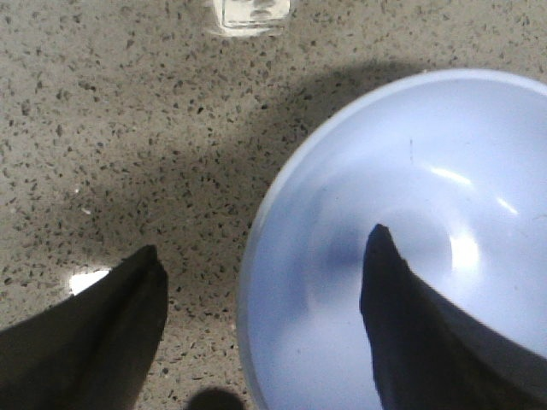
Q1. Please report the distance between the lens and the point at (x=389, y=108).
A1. Roughly 12.5 cm.

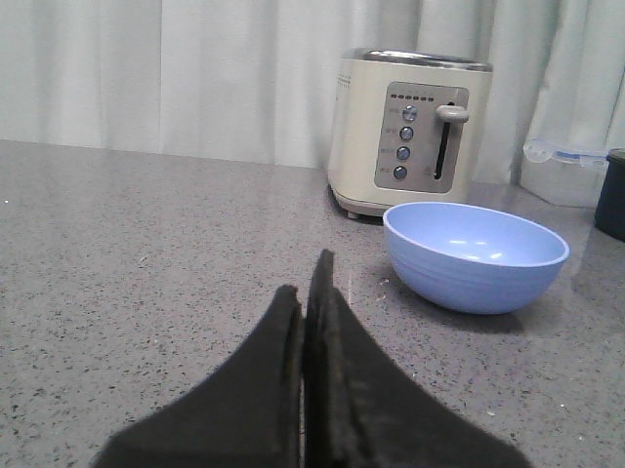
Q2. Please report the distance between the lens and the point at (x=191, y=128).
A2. Roughly 75.3 cm.

